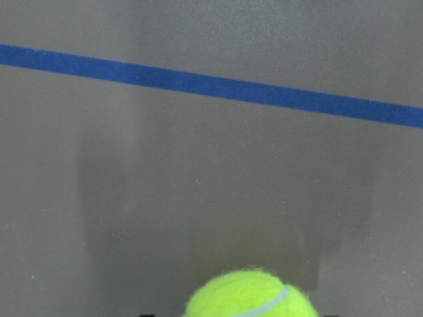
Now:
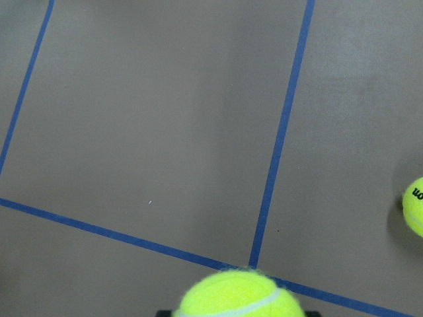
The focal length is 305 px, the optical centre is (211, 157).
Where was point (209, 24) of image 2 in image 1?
out of view
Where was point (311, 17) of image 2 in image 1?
out of view
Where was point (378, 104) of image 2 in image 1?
out of view
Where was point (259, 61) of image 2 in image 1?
out of view
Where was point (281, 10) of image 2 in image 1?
out of view
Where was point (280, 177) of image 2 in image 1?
out of view
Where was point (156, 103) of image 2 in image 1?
out of view
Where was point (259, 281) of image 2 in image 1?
moved
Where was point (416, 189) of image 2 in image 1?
out of view
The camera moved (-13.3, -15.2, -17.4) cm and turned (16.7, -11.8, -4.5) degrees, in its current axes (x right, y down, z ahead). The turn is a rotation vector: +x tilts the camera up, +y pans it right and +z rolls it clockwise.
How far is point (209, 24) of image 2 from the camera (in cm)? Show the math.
Match in image 1: out of view, so can't triangulate
Depth by eye ~ 42.6 cm
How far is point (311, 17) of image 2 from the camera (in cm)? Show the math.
Match in image 1: out of view, so can't triangulate
Depth by eye ~ 39.6 cm
